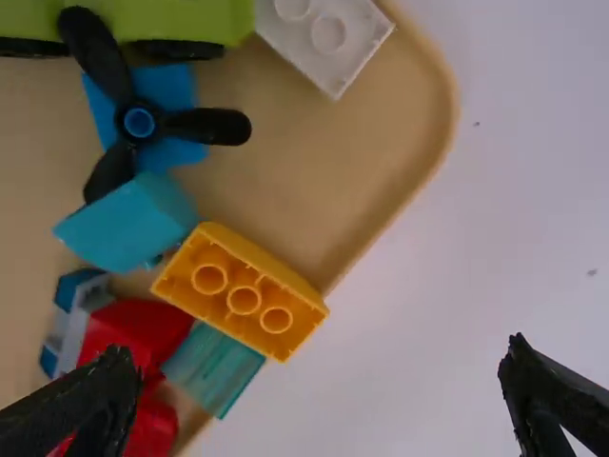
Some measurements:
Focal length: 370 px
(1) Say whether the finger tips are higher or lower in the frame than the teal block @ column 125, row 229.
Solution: lower
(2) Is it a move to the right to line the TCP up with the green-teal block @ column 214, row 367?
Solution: no
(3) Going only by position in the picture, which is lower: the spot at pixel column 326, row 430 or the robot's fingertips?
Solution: the spot at pixel column 326, row 430
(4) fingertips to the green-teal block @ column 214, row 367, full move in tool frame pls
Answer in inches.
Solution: left 1.6 in; down 1.9 in; forward 1.8 in
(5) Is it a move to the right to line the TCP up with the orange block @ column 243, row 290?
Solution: no
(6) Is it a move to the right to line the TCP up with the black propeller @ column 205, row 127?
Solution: no
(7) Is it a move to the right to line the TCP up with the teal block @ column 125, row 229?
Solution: no
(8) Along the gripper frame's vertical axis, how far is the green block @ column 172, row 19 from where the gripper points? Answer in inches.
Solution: up 3.2 in
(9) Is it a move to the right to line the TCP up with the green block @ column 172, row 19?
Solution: no
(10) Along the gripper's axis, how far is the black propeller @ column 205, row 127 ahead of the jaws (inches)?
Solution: approx. 2.0 in
